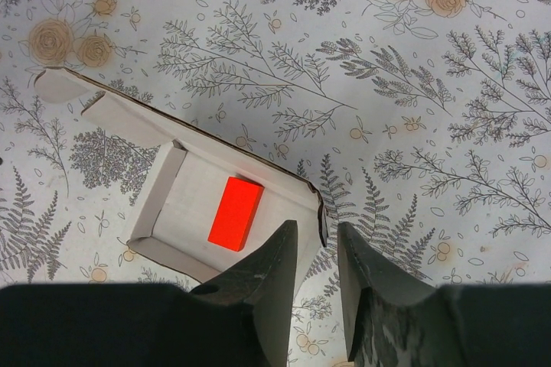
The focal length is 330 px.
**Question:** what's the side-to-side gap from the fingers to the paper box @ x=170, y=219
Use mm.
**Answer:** 114 left

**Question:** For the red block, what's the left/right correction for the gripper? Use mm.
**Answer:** 54 left

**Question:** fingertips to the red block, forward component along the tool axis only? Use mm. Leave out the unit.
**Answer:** 68

